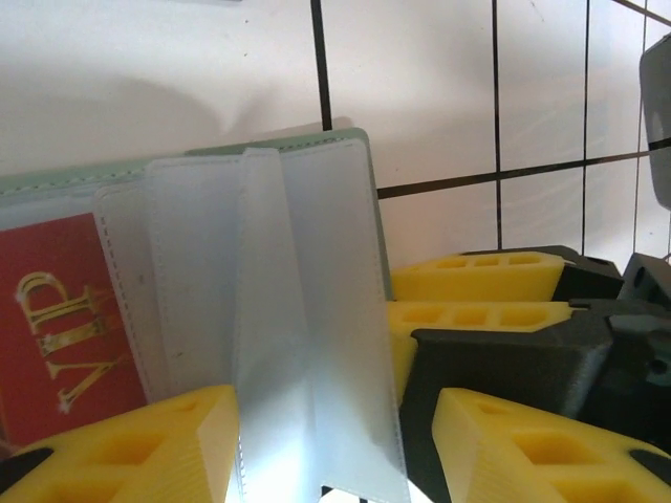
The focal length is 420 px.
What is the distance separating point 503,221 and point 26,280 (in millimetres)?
189

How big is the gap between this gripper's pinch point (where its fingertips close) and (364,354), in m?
0.013

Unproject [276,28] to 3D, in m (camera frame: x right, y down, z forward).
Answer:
(-0.016, -0.064, 0.117)

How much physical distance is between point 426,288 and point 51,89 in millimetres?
117

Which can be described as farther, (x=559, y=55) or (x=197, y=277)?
(x=559, y=55)

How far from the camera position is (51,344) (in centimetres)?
8.5

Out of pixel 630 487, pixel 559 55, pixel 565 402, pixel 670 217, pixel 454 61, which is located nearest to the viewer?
pixel 630 487

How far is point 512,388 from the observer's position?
0.085m

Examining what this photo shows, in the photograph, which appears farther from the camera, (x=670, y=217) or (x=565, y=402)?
(x=670, y=217)

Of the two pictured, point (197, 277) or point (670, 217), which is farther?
point (670, 217)

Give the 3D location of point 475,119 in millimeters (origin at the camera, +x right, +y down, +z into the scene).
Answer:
(62, -58, 180)

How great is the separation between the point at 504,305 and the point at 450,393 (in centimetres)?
3.0

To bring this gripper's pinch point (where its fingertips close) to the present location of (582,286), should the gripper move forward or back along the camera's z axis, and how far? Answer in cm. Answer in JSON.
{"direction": "forward", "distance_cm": 3.0}

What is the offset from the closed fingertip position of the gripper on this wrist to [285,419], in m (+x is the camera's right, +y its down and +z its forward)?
(-0.013, 0.007, 0.008)

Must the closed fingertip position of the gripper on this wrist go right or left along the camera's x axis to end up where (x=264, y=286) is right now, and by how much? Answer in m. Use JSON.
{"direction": "left", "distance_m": 0.017}

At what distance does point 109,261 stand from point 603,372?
10.5 cm

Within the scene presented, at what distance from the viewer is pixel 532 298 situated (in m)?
0.129

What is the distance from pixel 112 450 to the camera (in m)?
0.071

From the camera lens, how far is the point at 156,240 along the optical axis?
0.089m

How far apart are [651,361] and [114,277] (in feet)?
0.363

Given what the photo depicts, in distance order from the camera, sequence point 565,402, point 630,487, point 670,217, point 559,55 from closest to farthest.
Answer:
point 630,487 → point 565,402 → point 559,55 → point 670,217

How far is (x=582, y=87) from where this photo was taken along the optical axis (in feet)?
0.796

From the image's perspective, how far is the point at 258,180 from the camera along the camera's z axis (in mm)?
92

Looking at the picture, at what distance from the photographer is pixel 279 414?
0.330 ft

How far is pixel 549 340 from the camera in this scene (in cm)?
8.2

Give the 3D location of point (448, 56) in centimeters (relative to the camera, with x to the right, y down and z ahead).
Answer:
(4.6, -7.9, 16.4)
